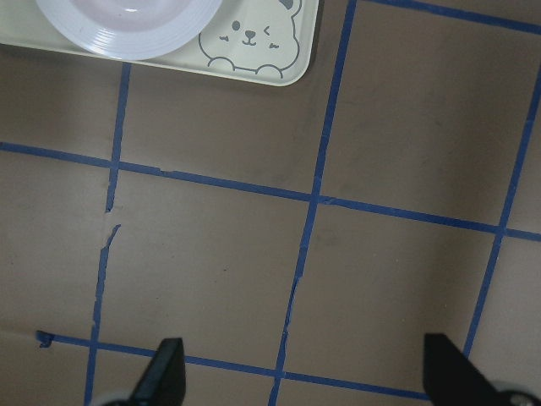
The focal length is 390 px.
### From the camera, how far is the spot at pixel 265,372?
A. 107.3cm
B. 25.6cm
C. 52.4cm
C

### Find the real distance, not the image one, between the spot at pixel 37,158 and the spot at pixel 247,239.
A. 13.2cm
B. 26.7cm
B

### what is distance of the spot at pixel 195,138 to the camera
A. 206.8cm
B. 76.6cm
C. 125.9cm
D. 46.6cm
D

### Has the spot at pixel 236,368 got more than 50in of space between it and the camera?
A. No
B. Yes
A

